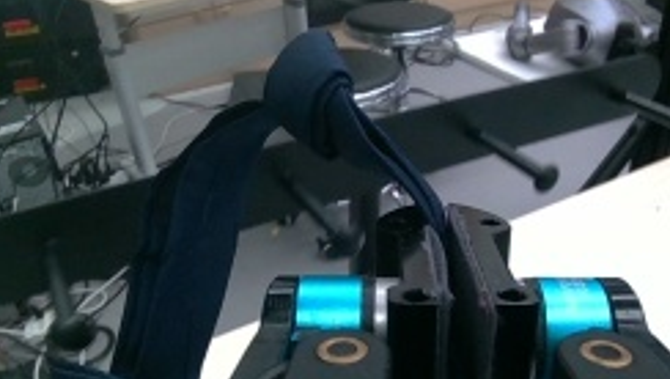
Question: How far into the scene is the spot at column 380, row 20, counting from the camera? Tell me briefly.
Answer: Depth: 1.75 m.

Question: Where along the depth axis is the spot at column 490, row 314, counting from the camera? Answer in a sentence.
Answer: It's roughly 0.08 m from the lens.

Question: So is the spot at column 259, row 56 further from the camera than 3 m, would you say?
Answer: no

Question: distance the spot at column 380, row 100 and the spot at column 569, row 311
Answer in a sentence.
Answer: My estimate is 1.34 m.

Question: Distance of the spot at column 599, row 262 from the lens? Tell me briefly.
Answer: Approximately 0.45 m.

Question: Need depth of the spot at column 380, row 100 from the camera. Answer in a sentence.
Answer: Its depth is about 1.39 m.

